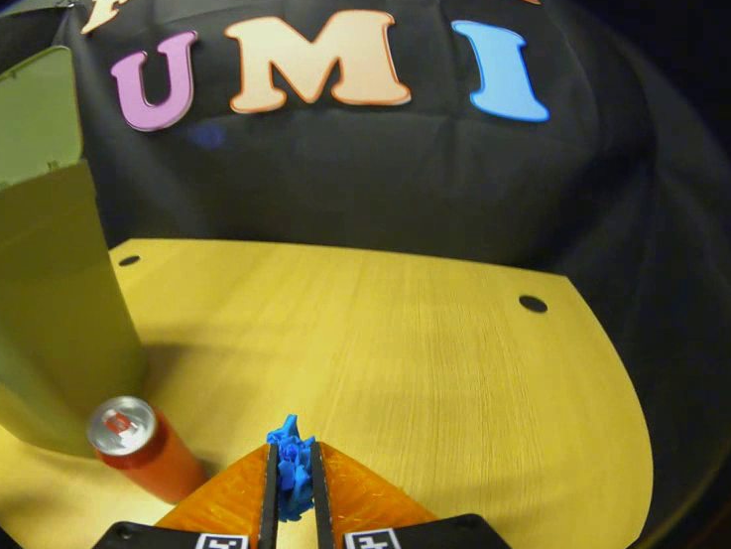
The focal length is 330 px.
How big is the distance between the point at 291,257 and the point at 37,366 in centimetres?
53.6

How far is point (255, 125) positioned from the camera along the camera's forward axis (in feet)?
1.921

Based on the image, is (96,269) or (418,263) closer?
(96,269)

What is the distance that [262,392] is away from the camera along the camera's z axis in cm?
32.7

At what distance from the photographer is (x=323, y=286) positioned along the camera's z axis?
1.834ft

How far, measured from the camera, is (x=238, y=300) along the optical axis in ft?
1.647

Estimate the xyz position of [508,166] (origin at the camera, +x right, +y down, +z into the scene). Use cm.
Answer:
(29.3, -25.0, 57.0)

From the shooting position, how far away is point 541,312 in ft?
1.800

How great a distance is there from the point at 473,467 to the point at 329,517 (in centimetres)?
25.3

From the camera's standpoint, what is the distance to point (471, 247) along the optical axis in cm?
67.0

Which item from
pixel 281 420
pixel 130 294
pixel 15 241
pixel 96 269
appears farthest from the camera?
pixel 130 294

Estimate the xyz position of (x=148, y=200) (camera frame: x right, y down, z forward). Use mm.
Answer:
(-538, -253, 697)

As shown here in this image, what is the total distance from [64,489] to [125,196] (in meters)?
0.807

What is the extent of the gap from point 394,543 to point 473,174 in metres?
0.650

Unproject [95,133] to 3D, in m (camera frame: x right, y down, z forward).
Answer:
(-0.644, -0.485, 0.564)

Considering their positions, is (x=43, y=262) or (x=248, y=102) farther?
(x=248, y=102)

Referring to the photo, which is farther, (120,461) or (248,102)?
(248,102)

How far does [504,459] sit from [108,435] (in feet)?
1.162

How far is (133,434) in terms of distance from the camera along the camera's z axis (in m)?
0.142

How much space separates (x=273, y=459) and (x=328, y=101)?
643 millimetres

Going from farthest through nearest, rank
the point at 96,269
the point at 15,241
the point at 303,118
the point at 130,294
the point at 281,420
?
the point at 303,118 > the point at 130,294 > the point at 281,420 > the point at 96,269 > the point at 15,241

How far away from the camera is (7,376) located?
113mm

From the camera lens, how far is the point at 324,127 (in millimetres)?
581
